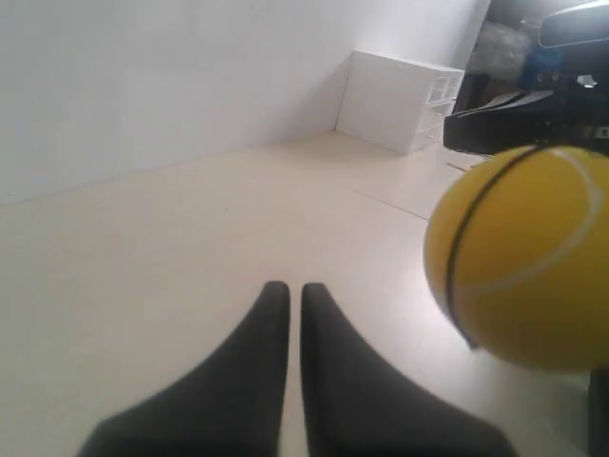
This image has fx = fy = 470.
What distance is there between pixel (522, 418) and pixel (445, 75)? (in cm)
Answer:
approximately 108.4 cm
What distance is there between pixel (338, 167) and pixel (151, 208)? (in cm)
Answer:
approximately 49.3 cm
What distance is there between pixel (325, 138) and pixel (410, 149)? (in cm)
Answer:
approximately 25.4 cm
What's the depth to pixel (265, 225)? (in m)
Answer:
approximately 0.729 m
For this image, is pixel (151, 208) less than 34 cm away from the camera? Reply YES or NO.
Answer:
NO
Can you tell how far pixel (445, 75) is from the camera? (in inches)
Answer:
approximately 53.2 in
